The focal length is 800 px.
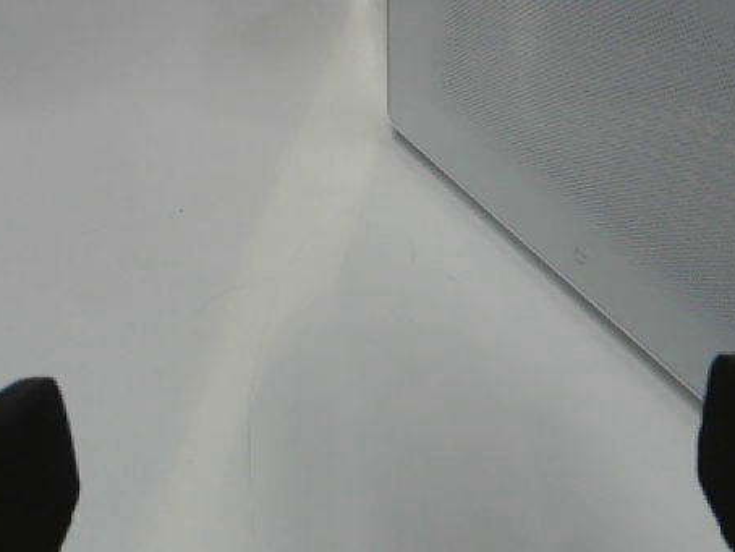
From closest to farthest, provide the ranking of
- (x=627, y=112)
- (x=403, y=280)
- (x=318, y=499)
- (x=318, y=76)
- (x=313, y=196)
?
(x=627, y=112)
(x=318, y=499)
(x=403, y=280)
(x=313, y=196)
(x=318, y=76)

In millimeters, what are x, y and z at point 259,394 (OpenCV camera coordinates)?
(-56, 62, 420)

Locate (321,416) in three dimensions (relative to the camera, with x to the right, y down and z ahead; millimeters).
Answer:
(-23, 72, 410)

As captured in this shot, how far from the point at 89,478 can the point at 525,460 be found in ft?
0.692

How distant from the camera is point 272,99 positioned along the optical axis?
1.905ft

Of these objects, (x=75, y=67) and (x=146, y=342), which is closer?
(x=146, y=342)

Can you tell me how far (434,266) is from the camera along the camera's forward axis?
1.549 feet

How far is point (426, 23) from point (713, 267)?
21.0 centimetres

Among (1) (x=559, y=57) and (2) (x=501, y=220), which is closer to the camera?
(1) (x=559, y=57)

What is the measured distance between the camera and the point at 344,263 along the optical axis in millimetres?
476

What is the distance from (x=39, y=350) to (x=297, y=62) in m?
0.290

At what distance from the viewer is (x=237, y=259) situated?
1.580 feet

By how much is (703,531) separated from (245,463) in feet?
0.707

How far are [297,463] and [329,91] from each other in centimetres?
29.7

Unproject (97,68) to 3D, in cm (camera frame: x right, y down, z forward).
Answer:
(-20.4, -15.7, 61.3)

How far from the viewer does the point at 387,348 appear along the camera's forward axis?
0.435m

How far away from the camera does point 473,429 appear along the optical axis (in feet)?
1.317

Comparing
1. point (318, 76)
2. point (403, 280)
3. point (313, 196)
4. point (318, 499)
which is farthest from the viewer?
point (318, 76)

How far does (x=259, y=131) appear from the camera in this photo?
21.99 inches

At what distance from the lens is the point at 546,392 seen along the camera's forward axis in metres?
0.413

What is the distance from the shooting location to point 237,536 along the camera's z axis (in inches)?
14.63

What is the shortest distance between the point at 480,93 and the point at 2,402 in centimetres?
36.7
